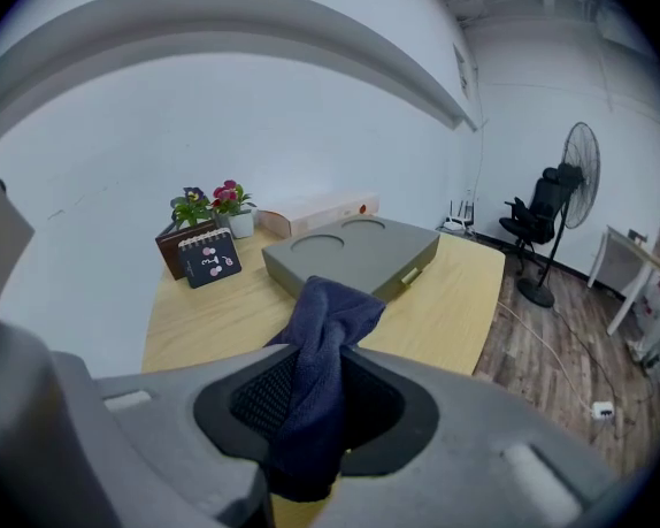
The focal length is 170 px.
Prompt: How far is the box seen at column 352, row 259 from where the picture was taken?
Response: I'd say 214 mm.

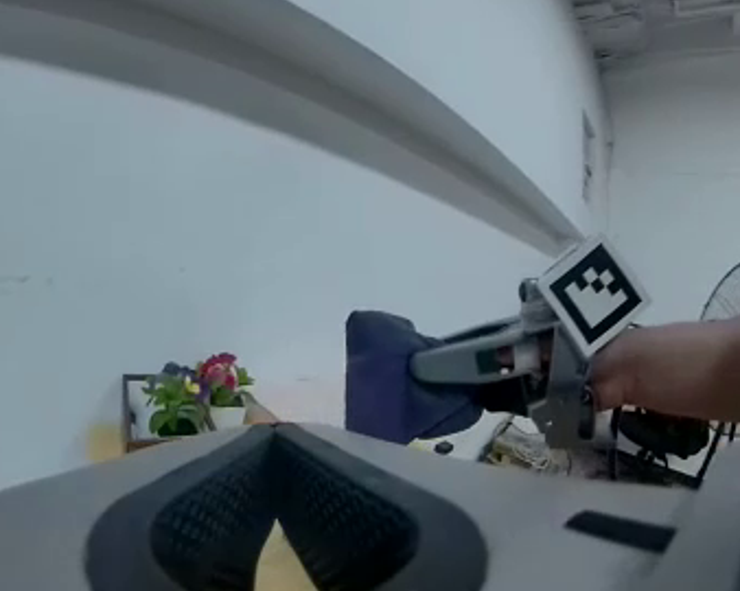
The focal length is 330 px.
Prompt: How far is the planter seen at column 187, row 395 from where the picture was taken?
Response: I'd say 405 mm.

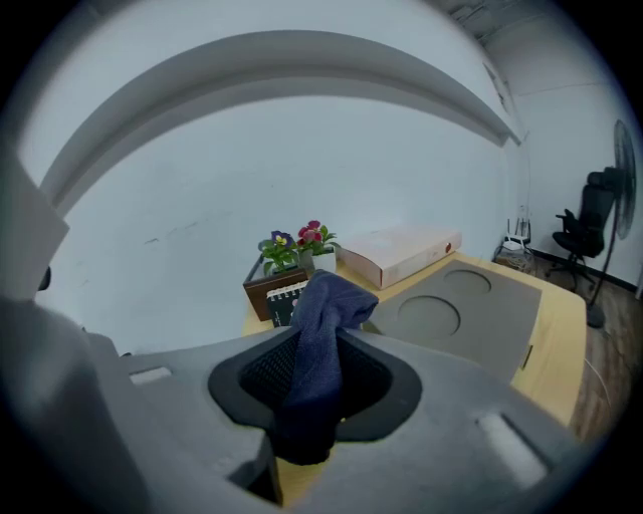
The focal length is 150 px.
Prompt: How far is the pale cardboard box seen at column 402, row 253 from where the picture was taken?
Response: I'd say 316 mm.

